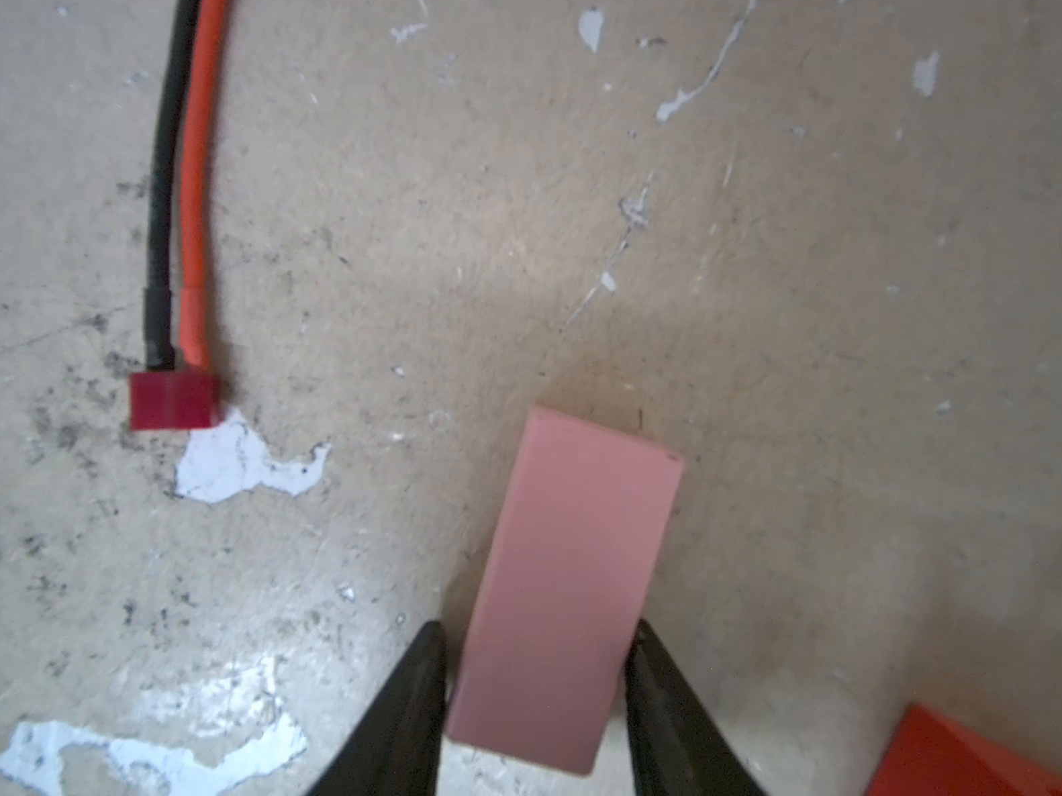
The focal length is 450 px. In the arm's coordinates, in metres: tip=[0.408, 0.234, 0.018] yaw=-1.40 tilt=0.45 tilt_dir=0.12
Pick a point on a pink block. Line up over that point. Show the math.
Pink block: pixel (595, 481)
Spot straight below the gripper: (528, 650)
Error right in the picture ≈ 0.012 m
Error up in the picture ≈ 0.035 m
Picture right, in the arm's axes = (cos(yaw), sin(yaw)) = (cos(-1.40), sin(-1.40)) = (0.170, -0.985)
Picture up, in the arm's axes = (-sin(yaw), cos(yaw)) = (0.985, 0.170)
Move = error right × picture right + error up × picture up = 0.012 × (0.170, -0.985) + 0.035 × (0.985, 0.170) = (0.037, -0.006) m
Target = tip + move = (0.408, 0.234) + (0.037, -0.006) = (0.445, 0.228) m
Distance to move = √(0.037² + (-0.006)²) = 0.037 m
Already lined up (within 0.02 m)? 0.037 ≥ 0.02, so no
